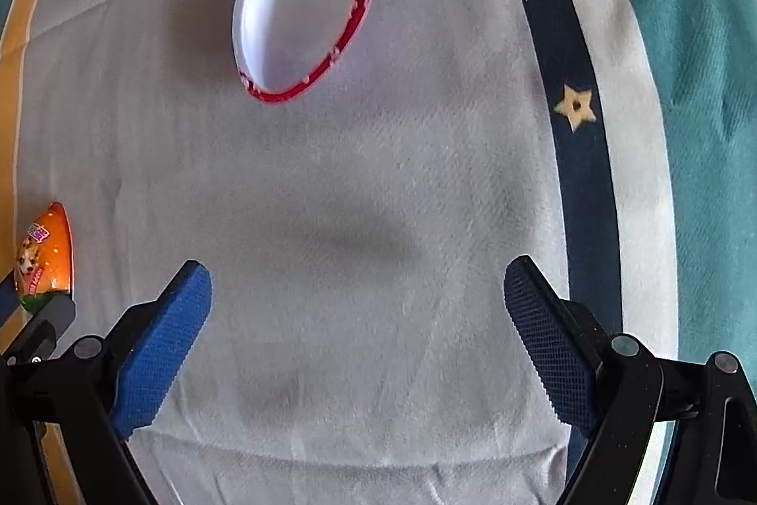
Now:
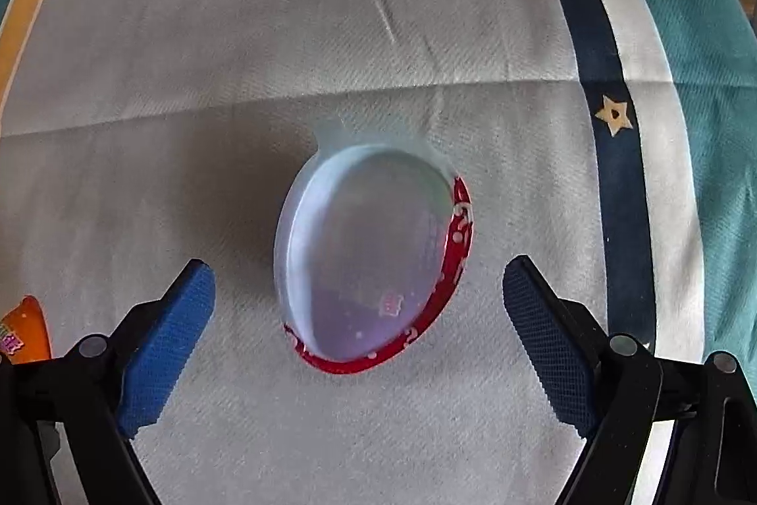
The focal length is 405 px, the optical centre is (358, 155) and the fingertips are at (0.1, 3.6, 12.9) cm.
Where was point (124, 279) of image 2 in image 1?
[126, 100]
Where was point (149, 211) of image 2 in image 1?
[147, 41]
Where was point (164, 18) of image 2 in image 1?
out of view
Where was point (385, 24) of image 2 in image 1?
out of view
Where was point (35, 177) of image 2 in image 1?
[57, 57]
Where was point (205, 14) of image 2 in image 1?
out of view
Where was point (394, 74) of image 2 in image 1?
out of view
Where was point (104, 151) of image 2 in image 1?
[113, 17]
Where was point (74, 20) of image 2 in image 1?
out of view
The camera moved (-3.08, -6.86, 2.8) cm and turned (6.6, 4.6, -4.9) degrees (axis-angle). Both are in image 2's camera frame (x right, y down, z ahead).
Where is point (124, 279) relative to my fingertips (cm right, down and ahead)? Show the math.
Same point in image 1: (126, 100)
Lens distortion: too large to triangulate
Depth ≈ 14.2 cm
Right of the camera ≈ -9.7 cm
Down from the camera ≈ 5.2 cm
Offset = (right, down, depth) - fingertips = (-9.7, 5.2, 14.2) - (0.1, 3.6, 12.9) = (-9.8, 1.6, 1.3) cm
Would closing now pinch that exact spot? no
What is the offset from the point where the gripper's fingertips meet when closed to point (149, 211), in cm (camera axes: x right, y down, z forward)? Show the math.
Same point in image 1: (147, 41)
Lens distortion: too large to triangulate
Depth ≈ 14.8 cm
Right of the camera ≈ -8.5 cm
Down from the camera ≈ 2.3 cm
Offset = (right, down, depth) - fingertips = (-8.5, 2.3, 14.8) - (0.1, 3.6, 12.9) = (-8.6, -1.3, 1.9) cm
Would closing now pinch that exact spot? no
